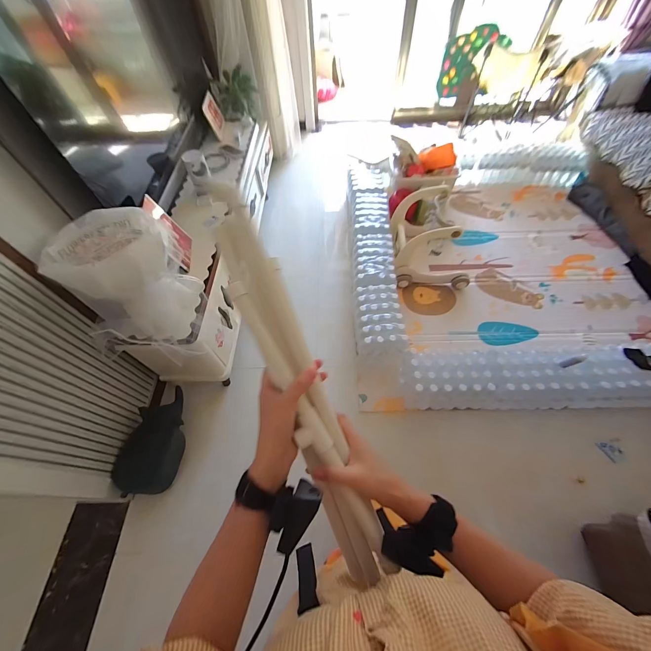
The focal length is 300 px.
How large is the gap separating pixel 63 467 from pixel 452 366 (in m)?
1.559

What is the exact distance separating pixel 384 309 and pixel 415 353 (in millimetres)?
279

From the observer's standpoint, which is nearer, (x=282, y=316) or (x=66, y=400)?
(x=282, y=316)

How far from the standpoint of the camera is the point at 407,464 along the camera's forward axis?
1.870 meters

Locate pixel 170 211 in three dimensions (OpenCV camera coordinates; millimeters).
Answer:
(-774, -572, 1481)

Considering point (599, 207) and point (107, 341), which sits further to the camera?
point (599, 207)

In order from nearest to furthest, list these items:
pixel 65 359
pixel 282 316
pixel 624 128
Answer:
pixel 282 316
pixel 65 359
pixel 624 128

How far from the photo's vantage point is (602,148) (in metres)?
1.881

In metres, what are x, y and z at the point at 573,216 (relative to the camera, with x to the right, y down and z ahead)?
(1.577, -0.696, 1.886)

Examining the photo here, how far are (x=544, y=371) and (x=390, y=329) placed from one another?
0.634m

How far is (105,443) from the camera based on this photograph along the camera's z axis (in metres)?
1.174

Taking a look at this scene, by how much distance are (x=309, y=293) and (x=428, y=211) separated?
849 mm

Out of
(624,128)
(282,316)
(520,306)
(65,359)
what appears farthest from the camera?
(624,128)

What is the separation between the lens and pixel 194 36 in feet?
5.514

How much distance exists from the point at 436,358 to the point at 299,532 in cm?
111.7

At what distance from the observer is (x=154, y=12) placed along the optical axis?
1617mm

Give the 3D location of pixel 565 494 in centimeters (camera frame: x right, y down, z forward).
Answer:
(101.5, 71.4, 125.4)

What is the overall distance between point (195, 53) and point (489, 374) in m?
2.318

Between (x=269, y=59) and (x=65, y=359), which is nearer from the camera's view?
(x=65, y=359)

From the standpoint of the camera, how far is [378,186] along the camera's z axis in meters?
1.972

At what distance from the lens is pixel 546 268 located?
1771 mm

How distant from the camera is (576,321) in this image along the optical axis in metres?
1.594

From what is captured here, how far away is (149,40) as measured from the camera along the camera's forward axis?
1.797 m
